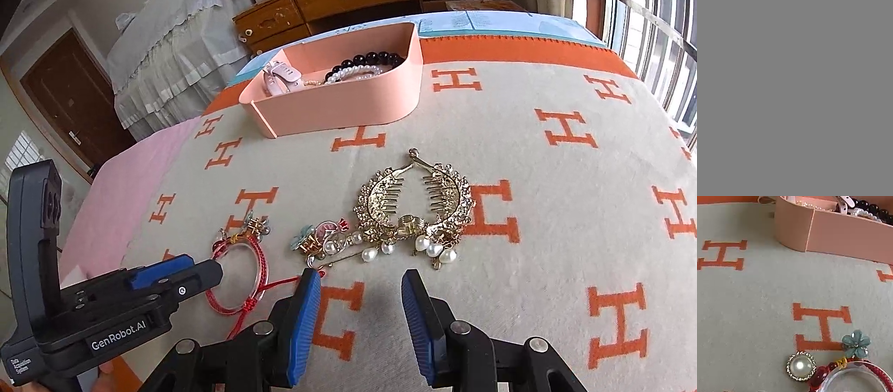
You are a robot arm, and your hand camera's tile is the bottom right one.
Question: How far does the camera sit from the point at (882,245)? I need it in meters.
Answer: 0.202 m

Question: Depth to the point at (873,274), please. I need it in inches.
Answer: 8.1 in

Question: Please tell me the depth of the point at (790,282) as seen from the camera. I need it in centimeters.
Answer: 18.4 cm

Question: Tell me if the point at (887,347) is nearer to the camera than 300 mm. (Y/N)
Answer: Y

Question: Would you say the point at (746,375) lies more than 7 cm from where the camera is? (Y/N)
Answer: Y

